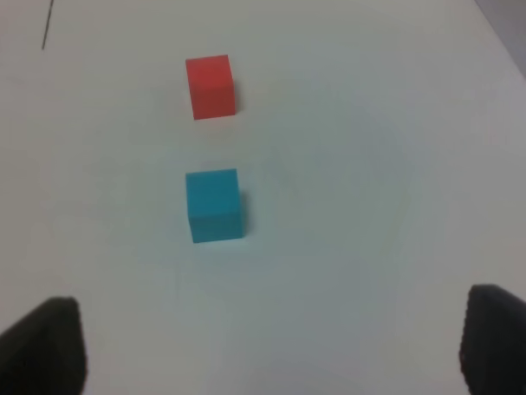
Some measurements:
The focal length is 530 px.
Query: Is the gripper's aim off the red cube near (209, 74) by no more than 1 centimetre?
(a) Yes
(b) No
Result: (b)
Query: If you want to line up with the blue cube near (215, 212), is it a left or a right move?
(a) left
(b) right
Result: (a)
Query: Robot, how far forward along the approach axis is the blue cube near (215, 212) from your fingertips?
(a) 25.8 centimetres
(b) 45.9 centimetres
Result: (a)
Query: Along the gripper's pointing direction, how far is the fingertip plane from the red cube near (209, 74)?
(a) 39.3 centimetres
(b) 70.0 centimetres
(c) 22.1 centimetres
Result: (a)
